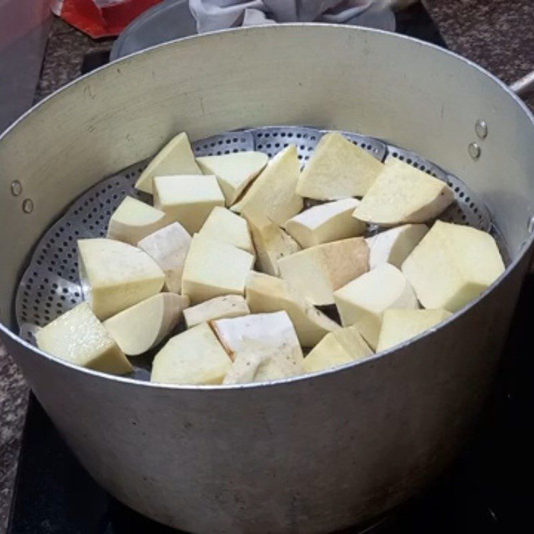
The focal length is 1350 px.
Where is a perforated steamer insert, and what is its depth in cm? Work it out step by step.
Pixel: (108, 193)
Opposite edges: (31, 256), (442, 169)
Size in pixels = sqrt((442 - 31)^2 + (256 - 169)^2) = 420 px
Physical size ≈ 25.0 cm
Depth = focal length * physical size / size in pixels = 1350 * 25.0 / 420 = 80.4 cm
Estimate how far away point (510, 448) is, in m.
0.718
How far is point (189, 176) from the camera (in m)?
0.804
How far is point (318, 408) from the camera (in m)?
0.589
